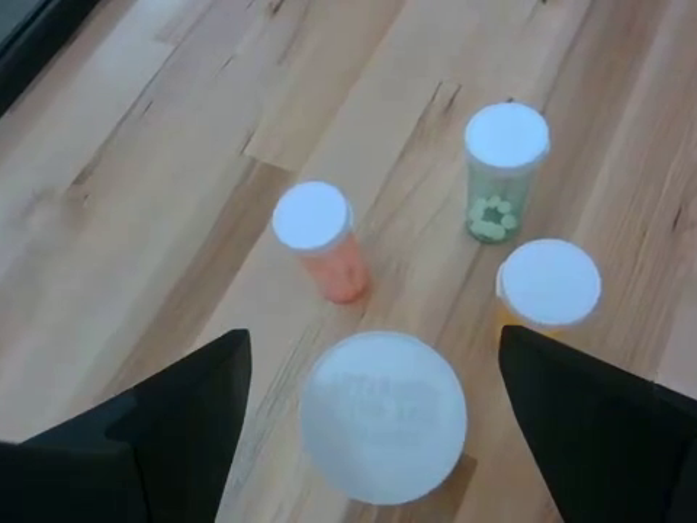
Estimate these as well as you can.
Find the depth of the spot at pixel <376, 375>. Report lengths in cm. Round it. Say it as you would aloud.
thirteen centimetres

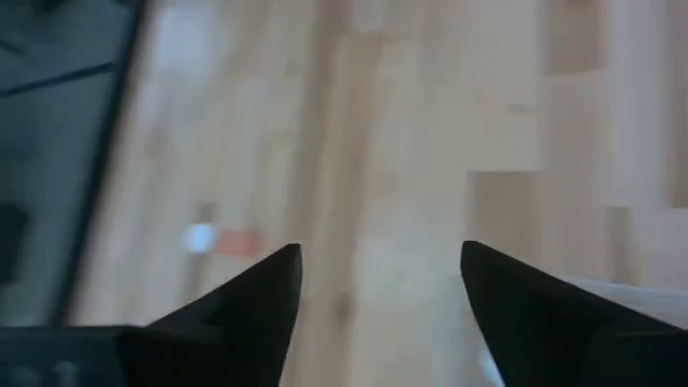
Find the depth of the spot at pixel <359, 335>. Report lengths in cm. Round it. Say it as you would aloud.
twenty-eight centimetres

